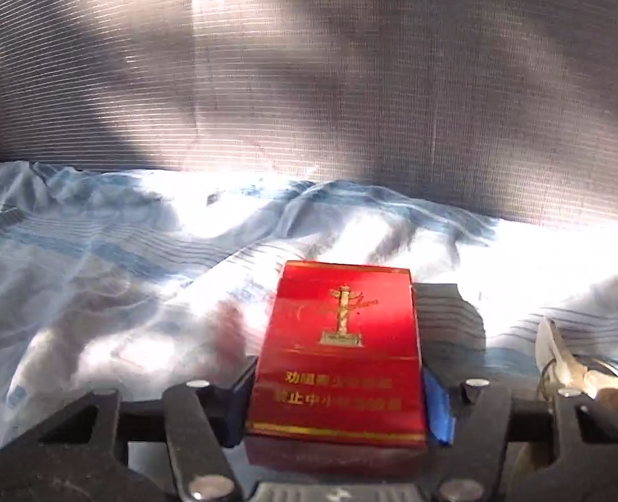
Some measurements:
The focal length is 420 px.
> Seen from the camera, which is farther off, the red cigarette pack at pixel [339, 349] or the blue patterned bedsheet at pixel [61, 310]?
The blue patterned bedsheet is the farther one.
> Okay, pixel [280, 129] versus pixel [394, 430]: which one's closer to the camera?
Pixel [394, 430] is nearer.
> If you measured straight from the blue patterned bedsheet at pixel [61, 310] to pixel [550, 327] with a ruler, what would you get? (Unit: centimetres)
It's about 22.3 centimeters.
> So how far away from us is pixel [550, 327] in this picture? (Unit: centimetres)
It's roughly 15.2 centimeters from the lens.
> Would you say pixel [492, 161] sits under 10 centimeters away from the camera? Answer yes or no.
no
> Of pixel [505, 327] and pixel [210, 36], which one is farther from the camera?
Pixel [210, 36] is further away.
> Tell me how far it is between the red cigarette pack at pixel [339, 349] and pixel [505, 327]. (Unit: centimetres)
It comes to 9.4 centimeters.
